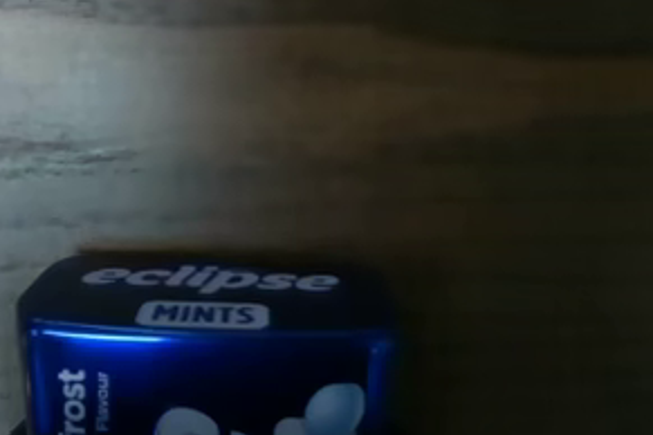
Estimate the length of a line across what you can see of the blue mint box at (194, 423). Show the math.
Real span ≈ 3.7 cm
Endpoints: (30, 423), (384, 423)
Apparent span = 384 - 30 = 354 px
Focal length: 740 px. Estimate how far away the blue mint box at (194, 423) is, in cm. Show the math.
Distance = focal length * real span / apparent span = 740 * 3.7 / 354 = 7.7 cm
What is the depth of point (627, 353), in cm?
9.9
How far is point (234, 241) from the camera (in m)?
0.095
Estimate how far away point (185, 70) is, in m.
0.090
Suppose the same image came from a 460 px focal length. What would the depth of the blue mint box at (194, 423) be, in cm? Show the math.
Distance = focal length * real span / apparent span = 460 * 3.7 / 354 = 4.8 cm
